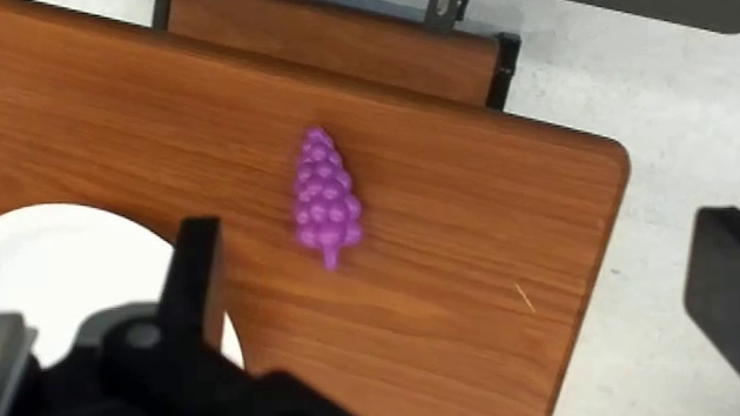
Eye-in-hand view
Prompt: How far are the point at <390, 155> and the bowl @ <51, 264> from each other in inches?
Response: ~9 inches

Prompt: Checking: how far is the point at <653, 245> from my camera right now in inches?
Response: ~51 inches

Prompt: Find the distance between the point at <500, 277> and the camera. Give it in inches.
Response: ~21 inches

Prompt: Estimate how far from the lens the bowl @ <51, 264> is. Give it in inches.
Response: ~22 inches

